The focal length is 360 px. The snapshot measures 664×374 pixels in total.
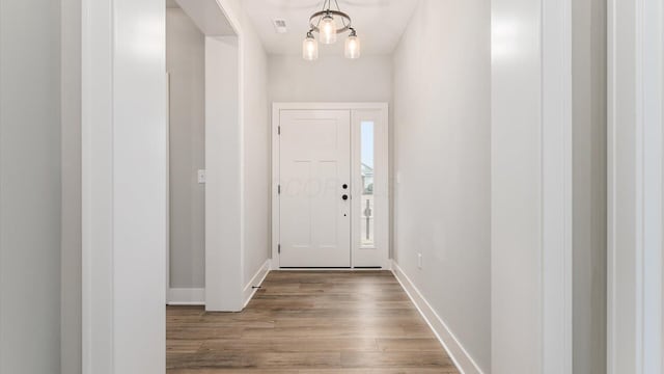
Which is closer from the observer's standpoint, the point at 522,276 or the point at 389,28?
the point at 522,276

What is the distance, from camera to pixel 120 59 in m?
0.98

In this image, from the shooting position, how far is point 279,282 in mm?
3918

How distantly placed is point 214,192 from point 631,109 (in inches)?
106

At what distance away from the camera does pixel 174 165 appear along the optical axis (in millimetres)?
3184

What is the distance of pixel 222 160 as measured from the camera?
296 centimetres

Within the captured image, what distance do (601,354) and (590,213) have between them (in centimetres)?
38

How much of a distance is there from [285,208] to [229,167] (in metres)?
1.61

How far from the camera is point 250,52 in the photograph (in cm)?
348

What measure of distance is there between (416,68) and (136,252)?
2831 millimetres

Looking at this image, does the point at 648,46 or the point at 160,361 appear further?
the point at 160,361

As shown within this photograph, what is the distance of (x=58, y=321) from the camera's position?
93cm

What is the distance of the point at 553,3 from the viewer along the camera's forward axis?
921 mm

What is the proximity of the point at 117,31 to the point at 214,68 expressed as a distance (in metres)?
2.11

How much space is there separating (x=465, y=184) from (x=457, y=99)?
526mm

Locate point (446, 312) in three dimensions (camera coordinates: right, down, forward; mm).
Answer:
(729, 795, 2305)

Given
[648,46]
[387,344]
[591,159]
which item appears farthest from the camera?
[387,344]

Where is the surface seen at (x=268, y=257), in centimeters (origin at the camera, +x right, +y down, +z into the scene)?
(-78, 86, 443)

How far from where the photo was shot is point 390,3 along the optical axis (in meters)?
3.19

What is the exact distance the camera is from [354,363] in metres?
2.09

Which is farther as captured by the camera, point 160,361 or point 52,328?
point 160,361

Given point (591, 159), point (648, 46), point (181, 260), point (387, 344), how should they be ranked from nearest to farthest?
point (648, 46) → point (591, 159) → point (387, 344) → point (181, 260)

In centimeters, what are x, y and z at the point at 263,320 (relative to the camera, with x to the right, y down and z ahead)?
(-53, 102, 276)
